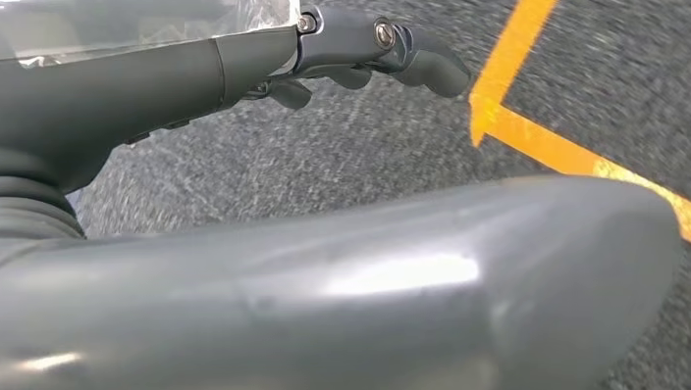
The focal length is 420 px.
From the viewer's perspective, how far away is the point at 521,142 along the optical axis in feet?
1.61

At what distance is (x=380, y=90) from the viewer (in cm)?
55.0

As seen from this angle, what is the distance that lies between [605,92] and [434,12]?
21.7 centimetres

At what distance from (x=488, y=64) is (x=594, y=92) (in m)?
0.12

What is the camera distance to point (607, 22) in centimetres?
44.6

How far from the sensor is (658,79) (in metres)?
0.43

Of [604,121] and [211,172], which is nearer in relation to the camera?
[604,121]

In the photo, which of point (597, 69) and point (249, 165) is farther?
point (249, 165)

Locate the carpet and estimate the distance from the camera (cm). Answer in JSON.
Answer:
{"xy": [640, 79], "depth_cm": 43.9}

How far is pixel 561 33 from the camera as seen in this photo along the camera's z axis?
18.22 inches

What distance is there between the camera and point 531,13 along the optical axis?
1.551ft

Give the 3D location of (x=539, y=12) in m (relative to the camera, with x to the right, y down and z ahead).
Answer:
(0.220, -0.208, 0.470)

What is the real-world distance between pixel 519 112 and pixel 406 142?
0.14 m

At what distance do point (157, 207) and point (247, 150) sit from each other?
20.6cm

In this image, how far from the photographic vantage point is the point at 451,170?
0.52 m

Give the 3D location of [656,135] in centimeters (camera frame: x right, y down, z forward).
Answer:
(32.9, -6.3, 43.9)

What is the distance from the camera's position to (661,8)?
42.6 centimetres
